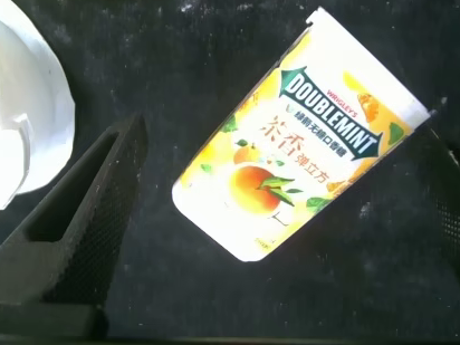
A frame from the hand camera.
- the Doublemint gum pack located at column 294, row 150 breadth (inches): 1.6
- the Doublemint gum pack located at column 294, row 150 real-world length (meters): 0.079
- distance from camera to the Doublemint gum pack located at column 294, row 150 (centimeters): 10.9
